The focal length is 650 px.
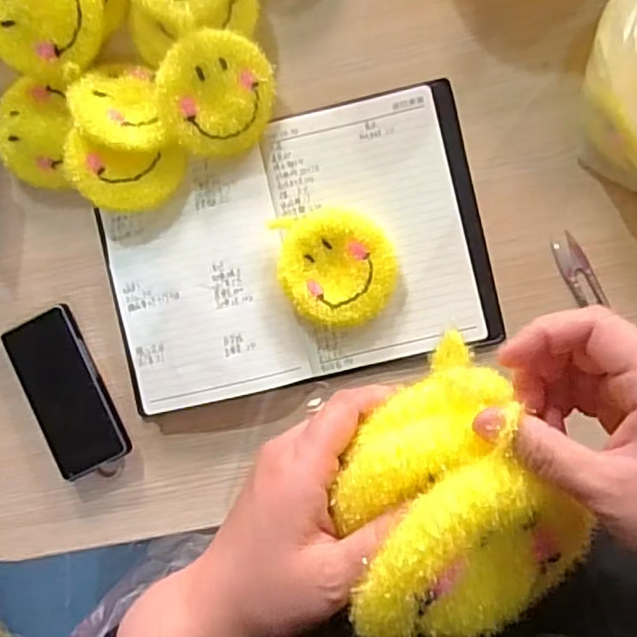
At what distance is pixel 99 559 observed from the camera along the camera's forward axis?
148.2 centimetres

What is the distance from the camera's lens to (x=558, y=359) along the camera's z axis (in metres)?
0.285

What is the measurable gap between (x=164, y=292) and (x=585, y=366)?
1.441 feet

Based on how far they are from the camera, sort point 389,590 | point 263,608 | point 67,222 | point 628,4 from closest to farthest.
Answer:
point 389,590 < point 263,608 < point 628,4 < point 67,222

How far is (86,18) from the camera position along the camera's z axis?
576 millimetres

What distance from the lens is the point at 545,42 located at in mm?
599

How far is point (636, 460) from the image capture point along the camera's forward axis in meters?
0.252

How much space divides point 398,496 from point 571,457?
0.072 metres

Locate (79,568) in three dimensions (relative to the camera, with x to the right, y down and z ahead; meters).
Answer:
(-0.527, 0.550, 1.473)

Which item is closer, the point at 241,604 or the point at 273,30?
the point at 241,604

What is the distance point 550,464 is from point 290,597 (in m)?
0.122

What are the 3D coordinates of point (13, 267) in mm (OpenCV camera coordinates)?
(-314, -53, 667)

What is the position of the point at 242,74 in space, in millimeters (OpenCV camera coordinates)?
(-70, -222, 579)

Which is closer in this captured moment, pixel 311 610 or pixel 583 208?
pixel 311 610

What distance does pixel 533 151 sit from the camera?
60.6 centimetres

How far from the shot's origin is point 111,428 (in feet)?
2.131

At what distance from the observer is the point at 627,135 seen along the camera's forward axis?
0.521 m

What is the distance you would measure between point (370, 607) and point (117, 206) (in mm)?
449

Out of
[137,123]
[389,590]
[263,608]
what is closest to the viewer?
[389,590]

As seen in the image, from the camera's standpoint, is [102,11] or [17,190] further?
[17,190]

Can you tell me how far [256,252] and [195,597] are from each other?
1.221 feet

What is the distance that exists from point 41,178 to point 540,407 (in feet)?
1.777

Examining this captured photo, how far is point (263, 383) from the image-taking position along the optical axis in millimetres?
634
